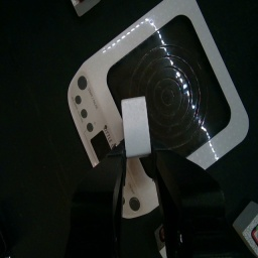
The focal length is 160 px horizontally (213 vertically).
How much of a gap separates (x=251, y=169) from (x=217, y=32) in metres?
0.141

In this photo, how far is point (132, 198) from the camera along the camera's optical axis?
0.182m

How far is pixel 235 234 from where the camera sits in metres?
0.202

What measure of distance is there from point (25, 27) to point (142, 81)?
170 mm

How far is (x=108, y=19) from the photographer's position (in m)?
0.211

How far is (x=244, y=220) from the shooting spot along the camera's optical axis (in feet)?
0.632

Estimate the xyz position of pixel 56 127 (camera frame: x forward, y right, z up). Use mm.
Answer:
(210, -97, 1)

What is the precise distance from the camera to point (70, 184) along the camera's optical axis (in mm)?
208

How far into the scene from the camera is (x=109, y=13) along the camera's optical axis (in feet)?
0.694

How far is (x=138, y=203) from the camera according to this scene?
0.595 ft

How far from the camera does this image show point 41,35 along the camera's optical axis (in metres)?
0.214

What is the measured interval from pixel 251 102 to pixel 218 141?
6.2 centimetres

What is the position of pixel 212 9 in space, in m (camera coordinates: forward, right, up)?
(0.207, 0.109, 0.118)
